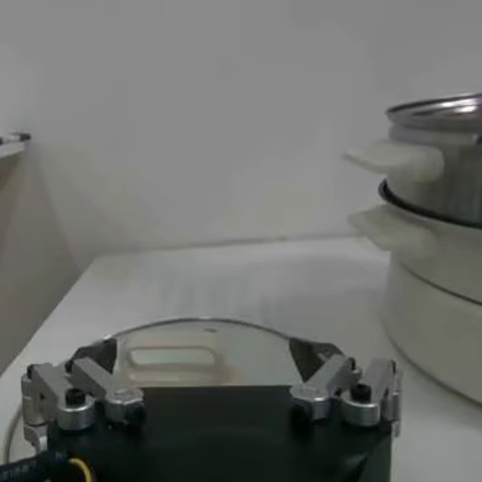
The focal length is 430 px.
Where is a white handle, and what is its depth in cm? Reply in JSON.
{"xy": [409, 163], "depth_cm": 30.5}
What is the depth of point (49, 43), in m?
0.677
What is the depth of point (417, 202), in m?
0.333
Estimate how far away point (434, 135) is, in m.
0.301
